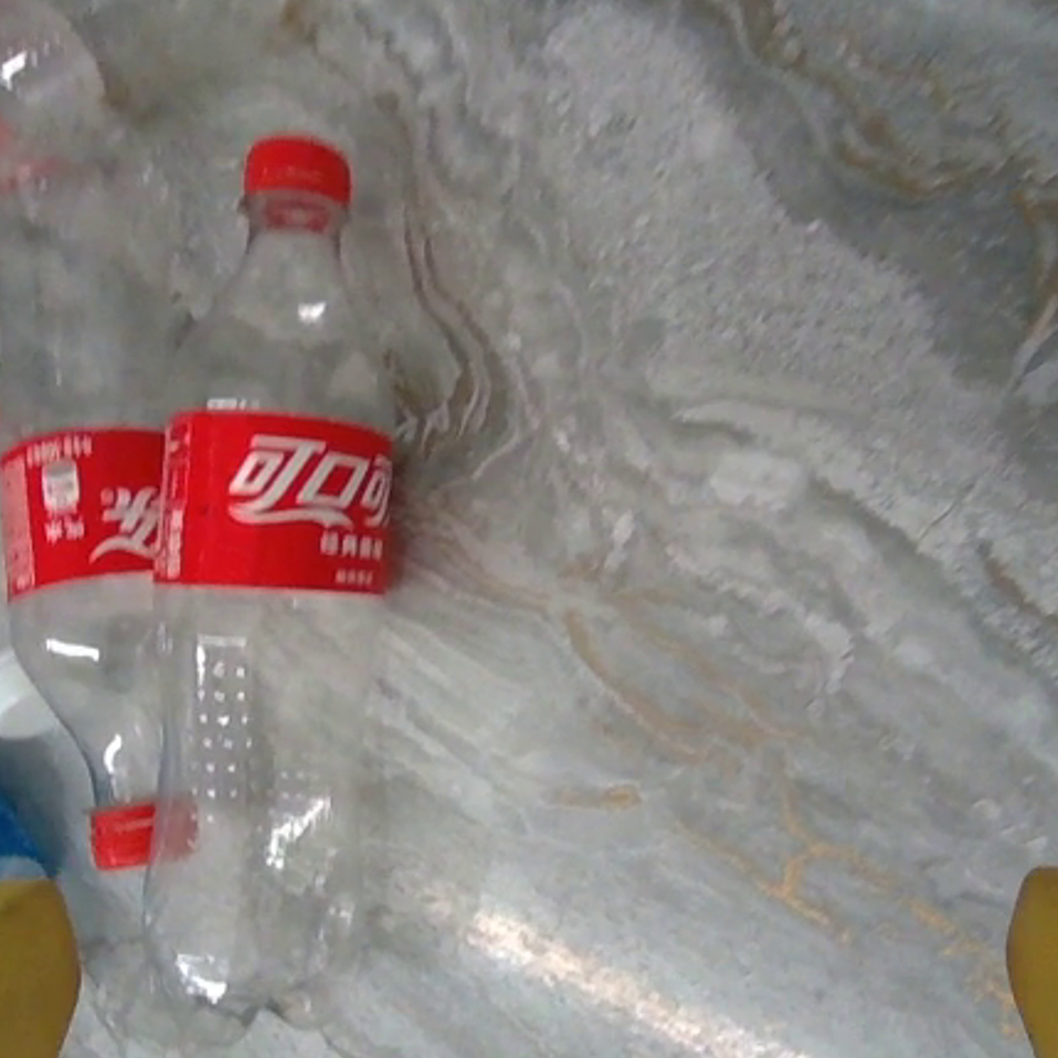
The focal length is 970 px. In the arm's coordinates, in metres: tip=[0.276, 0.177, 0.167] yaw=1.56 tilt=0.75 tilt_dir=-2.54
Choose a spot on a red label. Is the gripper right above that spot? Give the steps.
Red label: pixel (274, 499)
Going straight down, the gripper lands at: (846, 791)
Offset right in the picture ≈ -0.125 m
Offset up in the picture ≈ 0.074 m
Picture right, in the arm's axes = (cos(yaw), sin(yaw)) = (cos(1.56), sin(1.56)) = (0.011, 1.000)
Picture up, in the arm's axes = (-sin(yaw), cos(yaw)) = (-1.000, 0.011)
Move = offset right × picture right + offset up × picture up = -0.125 × (0.011, 1.000) + 0.074 × (-1.000, 0.011) = (-0.075, -0.124) m
Goal = tip + move = (0.276, 0.177) + (-0.075, -0.124) = (0.201, 0.053) m
Distance to move = √((-0.075)² + (-0.124)²) = 0.145 m
Lined up (within 0.02 m)? 0.145 ≥ 0.02, so no
